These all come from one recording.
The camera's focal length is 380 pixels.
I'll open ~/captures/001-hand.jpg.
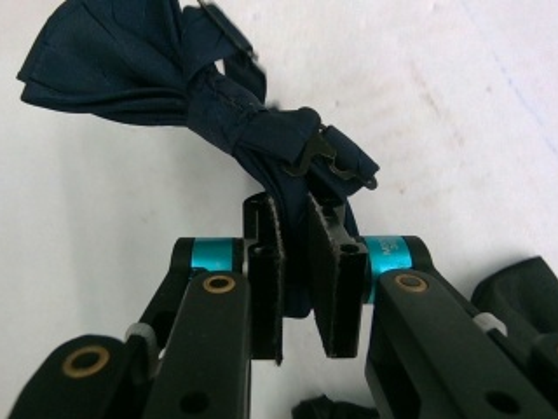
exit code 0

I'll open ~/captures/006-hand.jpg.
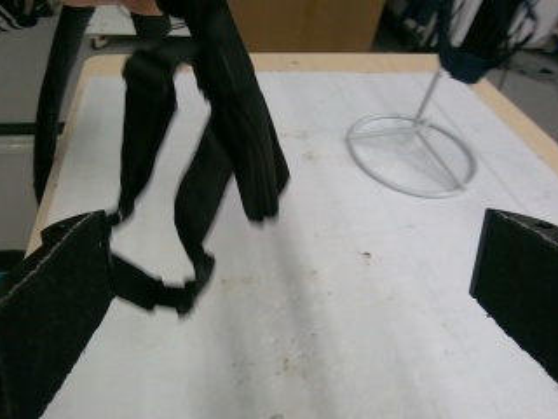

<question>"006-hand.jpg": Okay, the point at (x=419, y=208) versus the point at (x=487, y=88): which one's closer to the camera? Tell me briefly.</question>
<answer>Closer: the point at (x=419, y=208)</answer>
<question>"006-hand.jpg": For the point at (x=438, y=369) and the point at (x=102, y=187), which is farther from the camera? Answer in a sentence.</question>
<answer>The point at (x=102, y=187) is further away.</answer>
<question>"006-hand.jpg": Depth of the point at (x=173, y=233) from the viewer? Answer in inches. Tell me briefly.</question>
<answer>Roughly 12.0 inches from the viewpoint.</answer>
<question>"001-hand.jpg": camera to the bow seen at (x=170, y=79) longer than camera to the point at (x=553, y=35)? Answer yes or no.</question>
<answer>no</answer>
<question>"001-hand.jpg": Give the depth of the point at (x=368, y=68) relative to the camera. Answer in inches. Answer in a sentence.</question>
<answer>That's 7.4 inches.</answer>
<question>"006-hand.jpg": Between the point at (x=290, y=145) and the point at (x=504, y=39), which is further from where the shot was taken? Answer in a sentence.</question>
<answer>The point at (x=290, y=145) is the more distant one.</answer>
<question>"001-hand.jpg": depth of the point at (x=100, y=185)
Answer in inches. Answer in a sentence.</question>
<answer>I'd estimate 6.7 inches.</answer>
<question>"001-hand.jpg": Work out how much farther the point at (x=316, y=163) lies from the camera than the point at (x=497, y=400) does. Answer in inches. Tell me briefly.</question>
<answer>Around 2.7 inches deeper.</answer>
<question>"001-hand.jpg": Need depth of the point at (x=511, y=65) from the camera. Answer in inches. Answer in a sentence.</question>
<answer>It's about 7.3 inches away.</answer>
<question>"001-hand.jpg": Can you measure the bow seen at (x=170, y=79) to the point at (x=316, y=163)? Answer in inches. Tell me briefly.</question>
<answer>Roughly 1.9 inches in a straight line.</answer>
